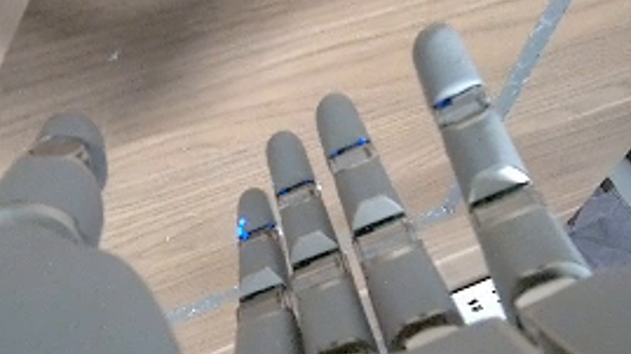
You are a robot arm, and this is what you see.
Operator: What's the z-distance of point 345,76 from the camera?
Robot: Roughly 278 millimeters
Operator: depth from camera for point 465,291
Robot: Roughly 634 millimeters
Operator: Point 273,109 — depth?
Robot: Roughly 269 millimeters
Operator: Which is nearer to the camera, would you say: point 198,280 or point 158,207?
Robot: Point 158,207
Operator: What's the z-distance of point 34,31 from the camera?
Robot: Roughly 180 millimeters
